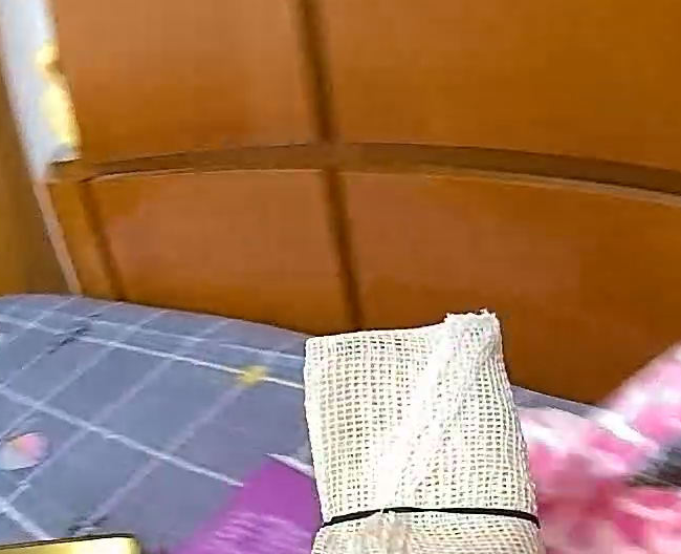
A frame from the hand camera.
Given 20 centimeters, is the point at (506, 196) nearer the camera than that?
Nope
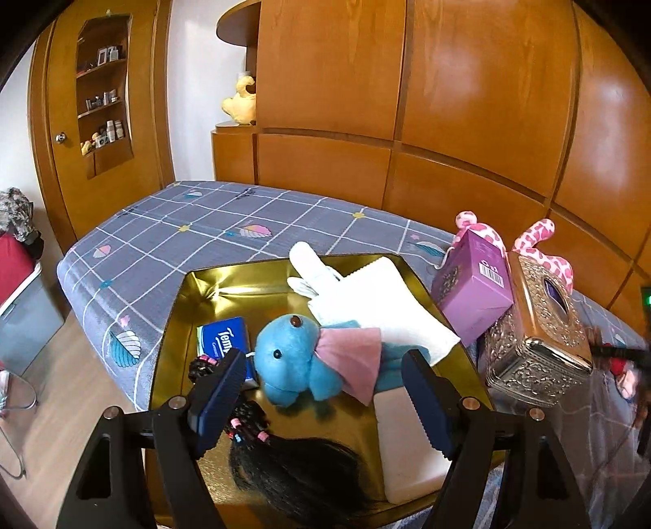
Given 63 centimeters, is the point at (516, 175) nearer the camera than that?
Yep
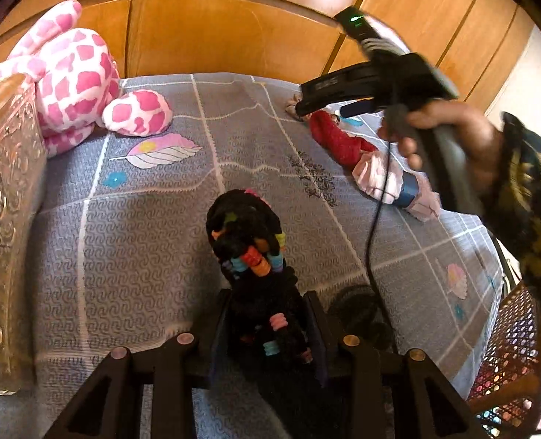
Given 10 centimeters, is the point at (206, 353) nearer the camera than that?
Yep
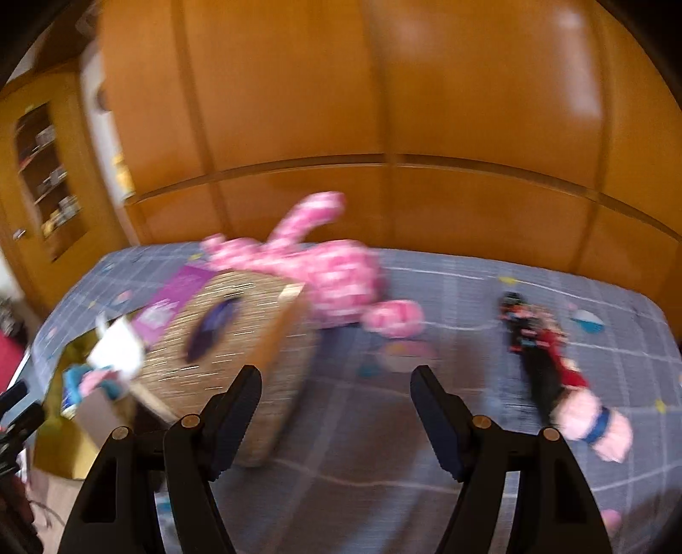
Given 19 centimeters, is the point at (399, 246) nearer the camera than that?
Nope
